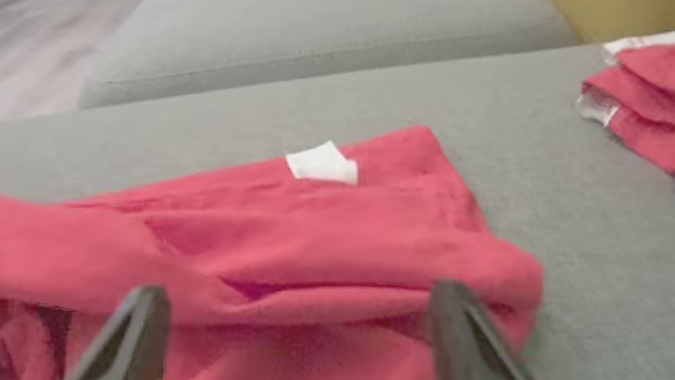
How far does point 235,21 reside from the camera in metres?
0.733

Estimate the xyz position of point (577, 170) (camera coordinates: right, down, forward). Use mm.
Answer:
(110, -8, 306)

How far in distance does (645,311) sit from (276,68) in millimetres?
509

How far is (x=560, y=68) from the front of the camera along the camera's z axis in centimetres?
43.8

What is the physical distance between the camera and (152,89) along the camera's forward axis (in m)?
0.679

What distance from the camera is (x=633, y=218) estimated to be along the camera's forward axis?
10.65 inches

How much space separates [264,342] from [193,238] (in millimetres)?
49

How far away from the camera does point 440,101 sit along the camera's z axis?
39.3cm

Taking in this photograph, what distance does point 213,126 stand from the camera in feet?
1.289

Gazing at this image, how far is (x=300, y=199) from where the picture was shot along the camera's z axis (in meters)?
0.256

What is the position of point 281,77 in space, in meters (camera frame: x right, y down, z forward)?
(-0.060, -0.117, 0.682)

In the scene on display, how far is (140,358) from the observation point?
8.9cm

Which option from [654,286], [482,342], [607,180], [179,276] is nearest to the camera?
[482,342]

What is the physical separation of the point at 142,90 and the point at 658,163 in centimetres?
52.4

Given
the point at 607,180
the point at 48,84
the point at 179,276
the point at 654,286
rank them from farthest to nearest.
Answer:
the point at 48,84, the point at 607,180, the point at 654,286, the point at 179,276

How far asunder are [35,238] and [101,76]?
1.782ft

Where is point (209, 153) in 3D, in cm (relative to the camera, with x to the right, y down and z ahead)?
(-7.1, -2.0, 35.5)

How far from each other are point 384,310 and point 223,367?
0.164 feet

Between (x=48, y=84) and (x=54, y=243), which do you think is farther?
(x=48, y=84)

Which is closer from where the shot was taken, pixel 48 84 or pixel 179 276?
pixel 179 276

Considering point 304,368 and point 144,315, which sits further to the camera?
point 304,368

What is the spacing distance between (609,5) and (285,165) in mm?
509

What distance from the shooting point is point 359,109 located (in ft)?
1.306
